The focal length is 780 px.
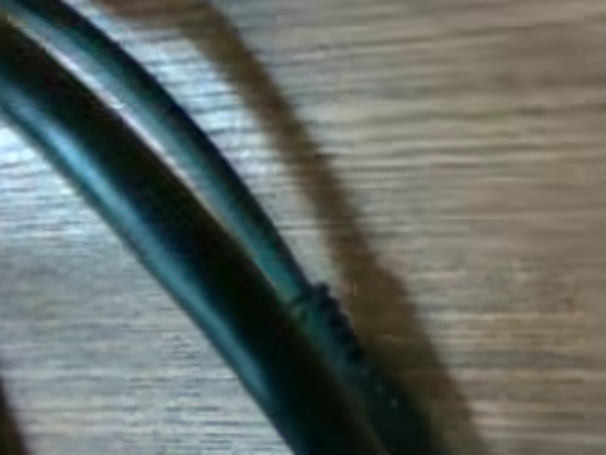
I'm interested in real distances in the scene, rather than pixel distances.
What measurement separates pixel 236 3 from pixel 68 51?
0.082 ft

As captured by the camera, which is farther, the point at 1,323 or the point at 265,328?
the point at 1,323

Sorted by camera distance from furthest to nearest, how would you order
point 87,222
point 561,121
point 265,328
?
point 87,222, point 561,121, point 265,328

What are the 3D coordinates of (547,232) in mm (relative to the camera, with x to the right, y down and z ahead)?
(35, 1, 108)

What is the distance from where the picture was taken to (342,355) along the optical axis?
11.6cm

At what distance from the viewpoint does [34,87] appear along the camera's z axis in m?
0.066

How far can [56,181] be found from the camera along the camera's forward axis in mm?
134

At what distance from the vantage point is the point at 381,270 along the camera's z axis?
0.383ft

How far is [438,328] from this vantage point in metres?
0.115

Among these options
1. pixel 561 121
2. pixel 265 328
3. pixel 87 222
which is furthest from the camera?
pixel 87 222

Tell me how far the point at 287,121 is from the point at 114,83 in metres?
0.025

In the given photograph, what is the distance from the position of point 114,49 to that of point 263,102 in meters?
0.022

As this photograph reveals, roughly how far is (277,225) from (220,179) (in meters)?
0.012

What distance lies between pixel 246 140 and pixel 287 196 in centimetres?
1.0

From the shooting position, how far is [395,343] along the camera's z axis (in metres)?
0.118

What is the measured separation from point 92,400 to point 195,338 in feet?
0.075

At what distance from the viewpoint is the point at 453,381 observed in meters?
0.115

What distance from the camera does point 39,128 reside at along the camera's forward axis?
0.067 m

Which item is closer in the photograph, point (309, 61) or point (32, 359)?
point (309, 61)

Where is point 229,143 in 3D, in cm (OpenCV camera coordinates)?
(-1.1, -1.3, 12.2)

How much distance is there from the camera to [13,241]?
0.453 feet

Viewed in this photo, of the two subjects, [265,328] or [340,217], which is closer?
[265,328]

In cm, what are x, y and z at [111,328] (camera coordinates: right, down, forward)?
(-3.1, 1.7, 13.4)
